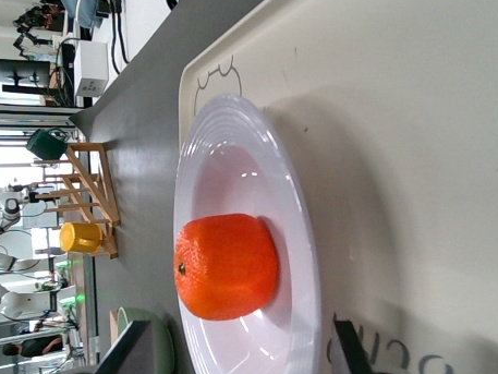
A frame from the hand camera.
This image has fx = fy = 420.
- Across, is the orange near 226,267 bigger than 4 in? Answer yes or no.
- No
